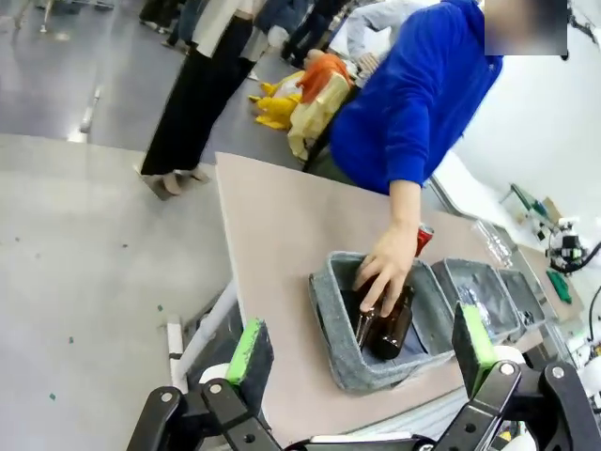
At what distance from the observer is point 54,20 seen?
6.864 ft

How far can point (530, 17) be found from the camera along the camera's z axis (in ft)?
2.046

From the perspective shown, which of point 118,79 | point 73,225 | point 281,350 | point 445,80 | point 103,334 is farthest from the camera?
point 118,79

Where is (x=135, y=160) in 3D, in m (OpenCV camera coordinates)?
(-0.880, -0.375, 1.647)

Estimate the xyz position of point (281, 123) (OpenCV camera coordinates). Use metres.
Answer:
(-0.154, -0.844, 2.601)

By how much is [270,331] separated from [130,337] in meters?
0.837

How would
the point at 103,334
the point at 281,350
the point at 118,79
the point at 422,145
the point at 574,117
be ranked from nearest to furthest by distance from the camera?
the point at 281,350 → the point at 422,145 → the point at 103,334 → the point at 118,79 → the point at 574,117

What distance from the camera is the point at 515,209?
2.517 metres

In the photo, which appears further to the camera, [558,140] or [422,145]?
[558,140]

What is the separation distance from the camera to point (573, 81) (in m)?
2.208

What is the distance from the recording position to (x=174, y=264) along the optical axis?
139.0cm

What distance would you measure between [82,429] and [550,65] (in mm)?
3955

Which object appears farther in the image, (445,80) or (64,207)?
(64,207)

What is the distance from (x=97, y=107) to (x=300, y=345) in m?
1.979

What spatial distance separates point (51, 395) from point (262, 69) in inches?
127.06

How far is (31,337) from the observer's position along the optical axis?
856mm

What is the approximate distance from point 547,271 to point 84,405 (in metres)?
2.858

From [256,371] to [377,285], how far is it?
18.45 inches

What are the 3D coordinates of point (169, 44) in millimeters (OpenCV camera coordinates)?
(-1236, -1751, 2715)

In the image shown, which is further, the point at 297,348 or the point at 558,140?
the point at 558,140

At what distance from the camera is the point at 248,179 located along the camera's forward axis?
28.46 inches

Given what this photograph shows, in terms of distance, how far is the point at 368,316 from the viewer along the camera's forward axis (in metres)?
0.577

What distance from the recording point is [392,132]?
68.6 centimetres
